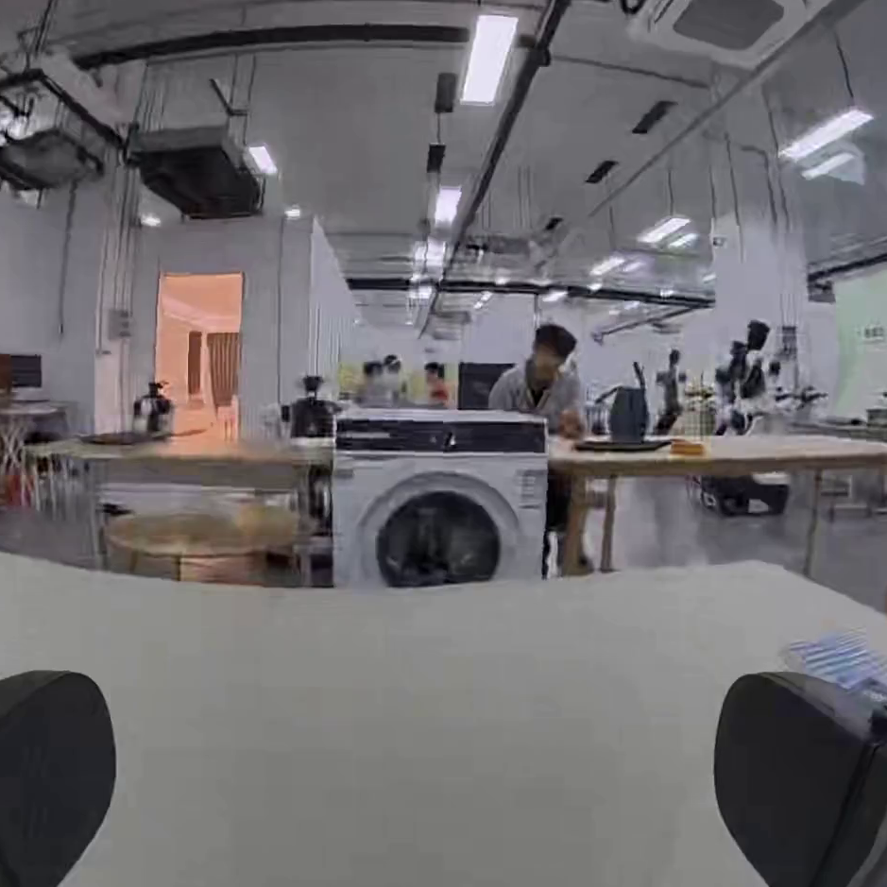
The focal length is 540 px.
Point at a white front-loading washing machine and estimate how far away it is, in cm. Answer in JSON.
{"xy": [434, 492], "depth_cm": 142.7}
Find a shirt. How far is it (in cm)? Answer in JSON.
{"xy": [510, 392], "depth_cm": 261.0}
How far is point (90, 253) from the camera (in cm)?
531.1
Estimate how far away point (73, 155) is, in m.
4.499
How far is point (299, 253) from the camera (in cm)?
623.5
